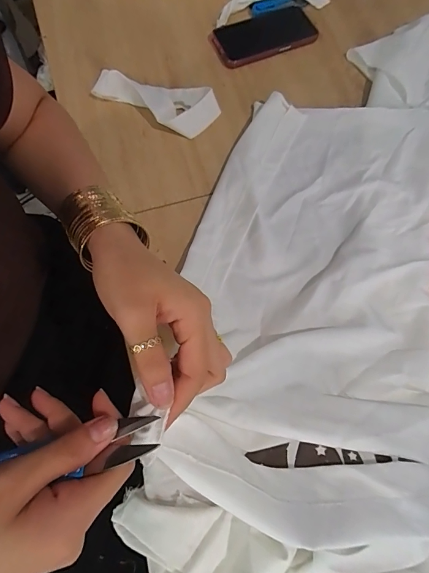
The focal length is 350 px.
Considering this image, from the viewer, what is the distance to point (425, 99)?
0.544 metres

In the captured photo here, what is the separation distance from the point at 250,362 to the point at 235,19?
576 millimetres

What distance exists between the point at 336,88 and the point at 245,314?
399 millimetres

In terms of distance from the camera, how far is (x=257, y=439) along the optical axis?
0.322 meters

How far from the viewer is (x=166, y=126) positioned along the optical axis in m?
0.507

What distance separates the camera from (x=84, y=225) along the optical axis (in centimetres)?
24.4

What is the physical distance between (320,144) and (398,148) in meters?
0.107

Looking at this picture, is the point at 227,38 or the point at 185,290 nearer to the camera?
the point at 185,290

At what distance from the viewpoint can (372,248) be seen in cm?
45.9

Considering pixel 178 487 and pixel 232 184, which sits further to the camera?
pixel 232 184

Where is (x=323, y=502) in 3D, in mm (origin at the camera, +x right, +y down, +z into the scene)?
(89, 178, 296)

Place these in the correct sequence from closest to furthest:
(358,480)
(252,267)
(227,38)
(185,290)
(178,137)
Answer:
(185,290) → (358,480) → (252,267) → (178,137) → (227,38)

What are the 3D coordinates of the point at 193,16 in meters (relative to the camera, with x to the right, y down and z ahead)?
(-0.036, -0.454, 0.586)

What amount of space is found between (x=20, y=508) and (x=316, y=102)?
0.606 meters

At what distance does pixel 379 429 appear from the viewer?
33.7 cm

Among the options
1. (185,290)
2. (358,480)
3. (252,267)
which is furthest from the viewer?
(252,267)

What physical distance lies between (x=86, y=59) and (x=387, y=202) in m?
0.503

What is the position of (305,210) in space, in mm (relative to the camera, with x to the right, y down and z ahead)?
(123, -103, 489)

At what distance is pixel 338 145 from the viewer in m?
0.520

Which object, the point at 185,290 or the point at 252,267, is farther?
the point at 252,267

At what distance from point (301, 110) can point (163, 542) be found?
580 mm

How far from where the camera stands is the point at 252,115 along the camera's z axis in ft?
1.732

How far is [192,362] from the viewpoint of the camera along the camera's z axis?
207 millimetres
